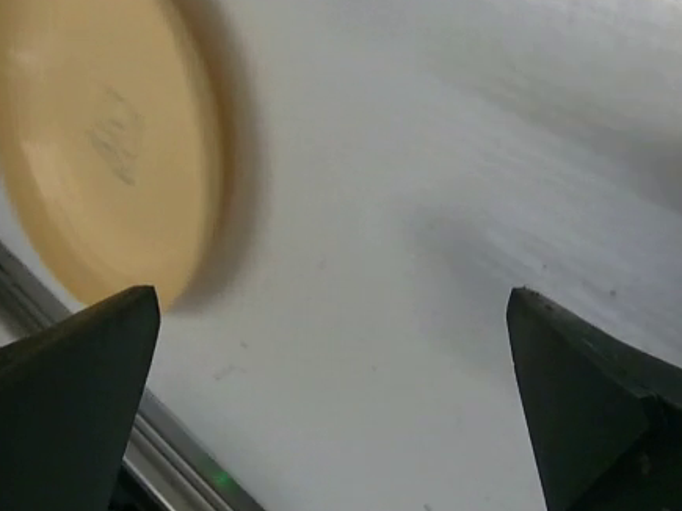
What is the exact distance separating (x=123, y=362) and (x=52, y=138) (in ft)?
0.871

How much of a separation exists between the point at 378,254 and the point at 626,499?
6.04 inches

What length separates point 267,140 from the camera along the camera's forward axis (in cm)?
25.3

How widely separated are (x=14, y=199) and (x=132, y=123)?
113mm

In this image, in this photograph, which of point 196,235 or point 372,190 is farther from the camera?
point 196,235

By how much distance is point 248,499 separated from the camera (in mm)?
354

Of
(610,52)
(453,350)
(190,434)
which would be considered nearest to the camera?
(610,52)

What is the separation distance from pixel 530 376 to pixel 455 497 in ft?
0.441

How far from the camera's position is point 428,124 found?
0.203m

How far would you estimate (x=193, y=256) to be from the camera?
29.1 cm

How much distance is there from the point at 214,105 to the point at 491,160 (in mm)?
123

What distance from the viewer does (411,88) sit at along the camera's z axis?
0.203 metres

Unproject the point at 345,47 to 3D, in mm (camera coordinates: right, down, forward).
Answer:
(2, -74, 215)

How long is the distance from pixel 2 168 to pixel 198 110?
0.179 meters

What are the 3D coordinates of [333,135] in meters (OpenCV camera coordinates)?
(-0.003, -0.045, 0.230)

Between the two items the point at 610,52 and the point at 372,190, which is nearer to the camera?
the point at 610,52

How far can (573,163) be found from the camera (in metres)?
0.177

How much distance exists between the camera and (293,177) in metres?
0.250

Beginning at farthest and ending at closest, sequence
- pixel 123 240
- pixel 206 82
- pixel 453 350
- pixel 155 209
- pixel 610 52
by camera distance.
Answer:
pixel 123 240 → pixel 155 209 → pixel 206 82 → pixel 453 350 → pixel 610 52

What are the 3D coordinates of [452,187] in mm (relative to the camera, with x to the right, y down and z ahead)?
(37, -23, 205)

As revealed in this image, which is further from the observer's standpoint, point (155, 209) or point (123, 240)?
point (123, 240)

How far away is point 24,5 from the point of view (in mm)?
315

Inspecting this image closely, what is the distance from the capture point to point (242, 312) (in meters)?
0.299
